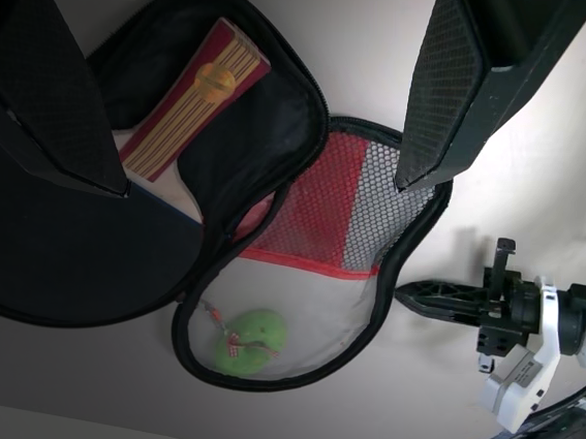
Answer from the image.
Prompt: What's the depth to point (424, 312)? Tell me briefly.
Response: 35.6 cm.

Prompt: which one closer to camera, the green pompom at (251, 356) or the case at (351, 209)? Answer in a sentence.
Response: It's the case.

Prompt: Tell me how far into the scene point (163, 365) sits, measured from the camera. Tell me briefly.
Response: Depth: 37.6 cm.

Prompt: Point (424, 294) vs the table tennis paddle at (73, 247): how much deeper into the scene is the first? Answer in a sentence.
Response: Point (424, 294) sits 7.7 cm further back.

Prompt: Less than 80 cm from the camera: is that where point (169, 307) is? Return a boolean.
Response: true

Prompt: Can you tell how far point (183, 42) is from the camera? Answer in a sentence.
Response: It's about 21.3 cm away.

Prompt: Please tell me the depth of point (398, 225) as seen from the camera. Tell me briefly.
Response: Maybe 30.8 cm.

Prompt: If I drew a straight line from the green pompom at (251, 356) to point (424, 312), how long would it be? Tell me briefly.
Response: Estimated: 16.3 cm.

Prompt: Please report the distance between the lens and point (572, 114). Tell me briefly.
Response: Approximately 27.9 cm.

